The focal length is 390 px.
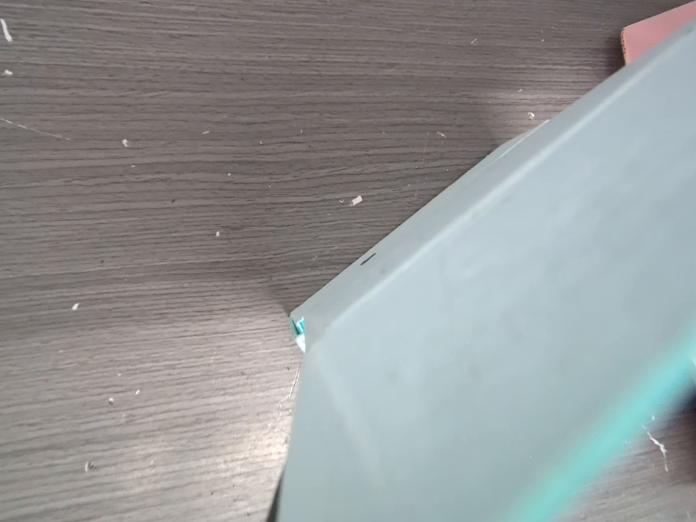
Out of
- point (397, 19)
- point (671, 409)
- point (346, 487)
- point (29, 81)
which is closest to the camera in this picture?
point (346, 487)

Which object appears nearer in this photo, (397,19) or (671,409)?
(397,19)

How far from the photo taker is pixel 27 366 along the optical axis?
163mm

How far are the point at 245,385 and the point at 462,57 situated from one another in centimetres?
20.4

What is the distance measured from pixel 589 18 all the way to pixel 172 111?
257mm

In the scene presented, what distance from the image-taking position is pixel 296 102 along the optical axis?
7.58 inches

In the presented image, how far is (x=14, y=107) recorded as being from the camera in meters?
0.156

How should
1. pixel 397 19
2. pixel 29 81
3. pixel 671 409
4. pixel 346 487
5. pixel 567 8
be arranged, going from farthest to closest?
pixel 671 409
pixel 567 8
pixel 397 19
pixel 29 81
pixel 346 487

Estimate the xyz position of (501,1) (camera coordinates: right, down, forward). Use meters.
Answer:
(0.091, -0.145, 0.226)

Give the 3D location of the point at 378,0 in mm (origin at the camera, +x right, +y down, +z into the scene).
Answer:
(16, -134, 204)

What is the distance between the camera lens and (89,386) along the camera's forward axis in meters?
0.170

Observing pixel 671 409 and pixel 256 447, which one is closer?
pixel 256 447

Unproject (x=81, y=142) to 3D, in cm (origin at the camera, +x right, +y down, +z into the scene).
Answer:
(-12.2, -5.1, 16.5)

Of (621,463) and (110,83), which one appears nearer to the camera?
(110,83)

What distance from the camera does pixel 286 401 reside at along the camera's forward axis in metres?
0.196

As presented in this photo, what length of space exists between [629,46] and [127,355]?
13.05 inches

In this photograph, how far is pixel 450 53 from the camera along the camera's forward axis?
21.7cm

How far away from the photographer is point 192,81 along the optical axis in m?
0.178

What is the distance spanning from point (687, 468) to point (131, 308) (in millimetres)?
338

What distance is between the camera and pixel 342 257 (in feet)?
0.662

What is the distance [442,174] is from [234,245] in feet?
0.388

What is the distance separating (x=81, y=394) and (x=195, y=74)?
148 mm

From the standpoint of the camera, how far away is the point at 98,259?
0.169 metres
